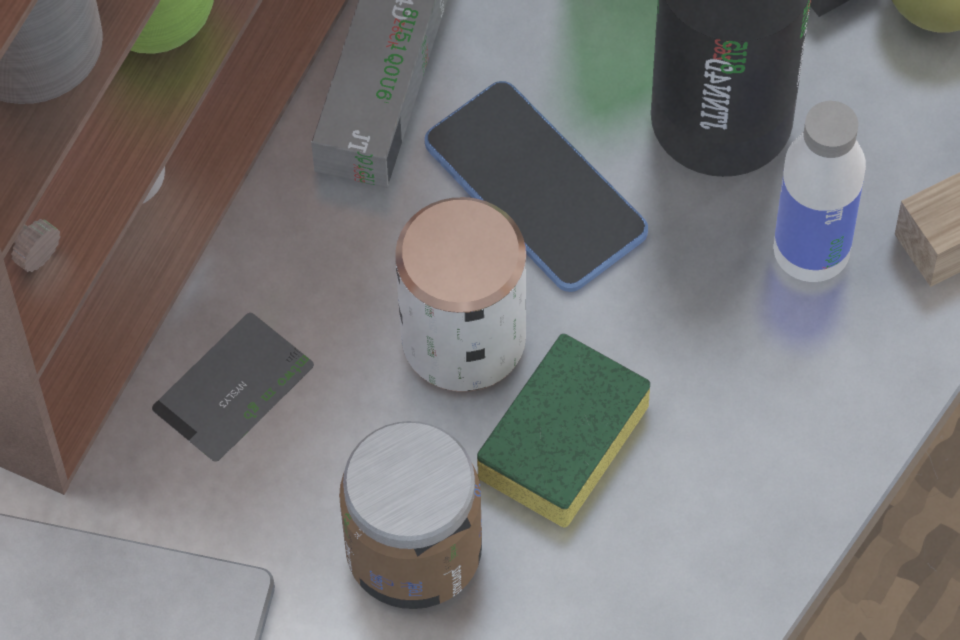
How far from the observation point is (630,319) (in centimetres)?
200.6

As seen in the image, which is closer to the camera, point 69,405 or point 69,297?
point 69,297

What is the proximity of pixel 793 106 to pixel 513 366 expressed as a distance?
0.768 ft

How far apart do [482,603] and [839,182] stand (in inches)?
12.39

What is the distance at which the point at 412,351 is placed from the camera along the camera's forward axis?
1966mm

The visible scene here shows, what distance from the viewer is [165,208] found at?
80.19 inches

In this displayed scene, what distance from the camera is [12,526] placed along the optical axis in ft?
6.350

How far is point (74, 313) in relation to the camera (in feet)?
6.071

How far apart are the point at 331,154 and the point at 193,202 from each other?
89 mm

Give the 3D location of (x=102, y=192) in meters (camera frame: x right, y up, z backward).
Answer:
(-0.211, 0.071, -1.883)

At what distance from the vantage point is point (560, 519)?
1.934m

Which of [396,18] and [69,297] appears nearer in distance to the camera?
[69,297]

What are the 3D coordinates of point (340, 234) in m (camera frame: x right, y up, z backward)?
(-0.084, 0.052, -2.034)

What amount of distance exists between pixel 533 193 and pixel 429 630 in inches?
11.30

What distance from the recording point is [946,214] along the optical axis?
1.989m

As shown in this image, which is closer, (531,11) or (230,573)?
(230,573)

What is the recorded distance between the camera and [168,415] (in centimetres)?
197.9
